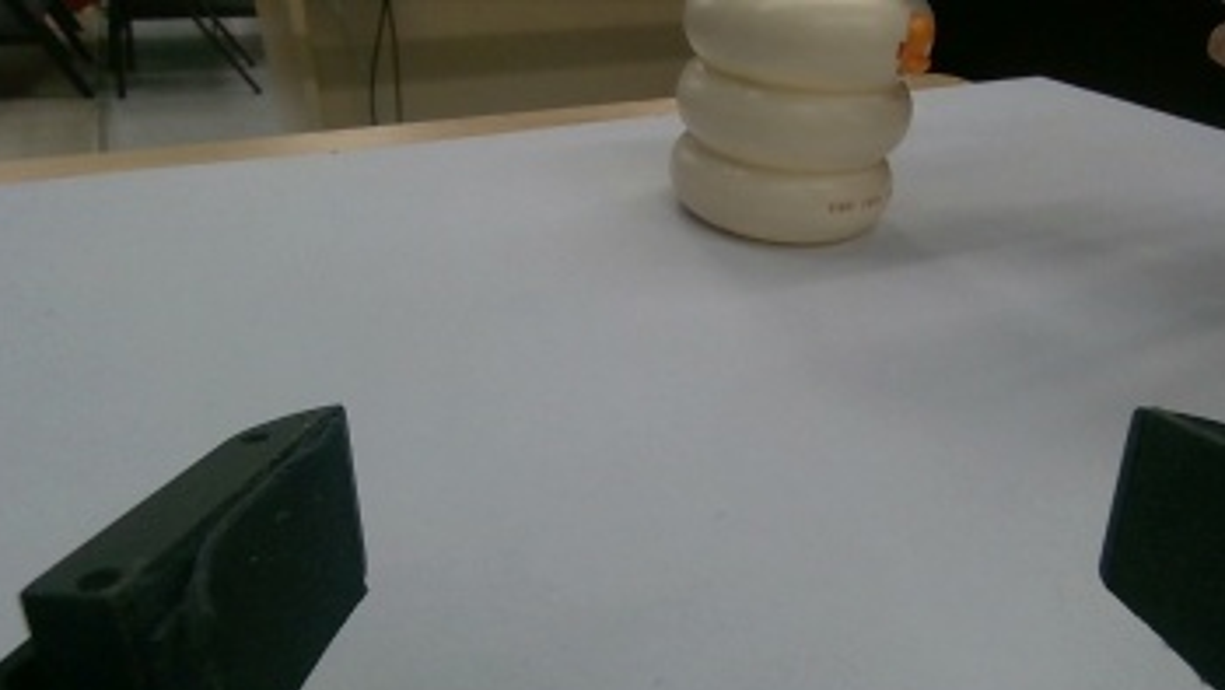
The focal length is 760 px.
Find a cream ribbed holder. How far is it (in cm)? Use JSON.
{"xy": [792, 89], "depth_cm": 29.8}
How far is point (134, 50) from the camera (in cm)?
311.7
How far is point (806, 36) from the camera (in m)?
0.283
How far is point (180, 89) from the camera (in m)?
2.759
